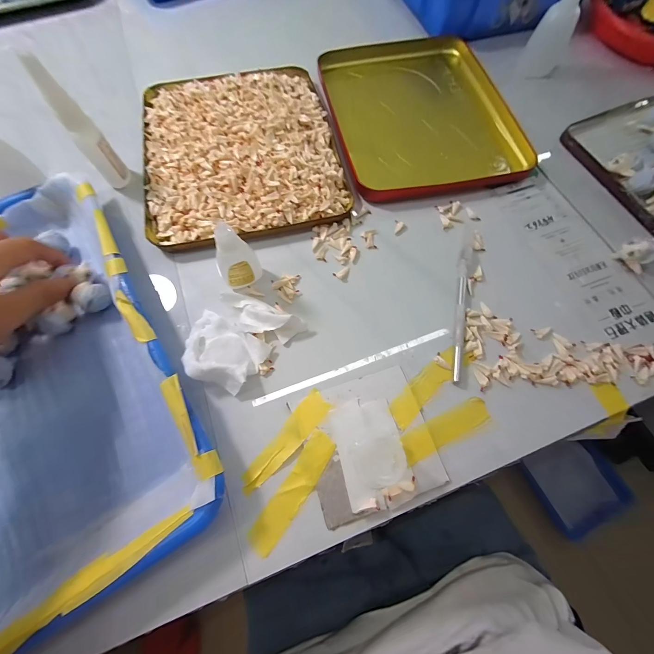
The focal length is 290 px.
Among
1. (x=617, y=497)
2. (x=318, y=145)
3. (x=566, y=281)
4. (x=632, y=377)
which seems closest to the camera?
(x=632, y=377)

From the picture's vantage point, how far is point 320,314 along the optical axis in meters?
0.256

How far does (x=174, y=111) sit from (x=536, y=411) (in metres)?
0.467

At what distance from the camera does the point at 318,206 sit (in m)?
0.277

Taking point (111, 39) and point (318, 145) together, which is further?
point (111, 39)

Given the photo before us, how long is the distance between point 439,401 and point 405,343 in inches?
2.07

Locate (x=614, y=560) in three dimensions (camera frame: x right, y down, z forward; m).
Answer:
(0.892, 0.724, 0.891)

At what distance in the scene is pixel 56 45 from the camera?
1.329 feet

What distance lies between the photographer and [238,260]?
233 mm

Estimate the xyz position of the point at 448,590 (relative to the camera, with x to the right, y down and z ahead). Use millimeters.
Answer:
(116, 252, 274)

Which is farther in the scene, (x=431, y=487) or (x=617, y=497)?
(x=617, y=497)

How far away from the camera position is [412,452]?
0.211 m

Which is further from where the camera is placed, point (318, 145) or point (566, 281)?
point (318, 145)

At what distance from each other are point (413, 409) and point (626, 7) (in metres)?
0.658

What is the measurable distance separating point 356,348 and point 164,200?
23.4 cm

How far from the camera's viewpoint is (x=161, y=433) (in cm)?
21.3

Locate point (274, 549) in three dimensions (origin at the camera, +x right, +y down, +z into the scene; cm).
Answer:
(-3.5, 15.1, 19.5)

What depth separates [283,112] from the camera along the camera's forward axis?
1.044 feet

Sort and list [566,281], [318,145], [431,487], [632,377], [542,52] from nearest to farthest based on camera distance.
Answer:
[431,487] < [632,377] < [566,281] < [318,145] < [542,52]

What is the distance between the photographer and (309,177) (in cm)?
28.6

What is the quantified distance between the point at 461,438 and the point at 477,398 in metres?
0.034

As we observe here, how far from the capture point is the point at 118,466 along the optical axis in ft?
0.667

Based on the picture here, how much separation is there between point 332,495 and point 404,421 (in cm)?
7.4
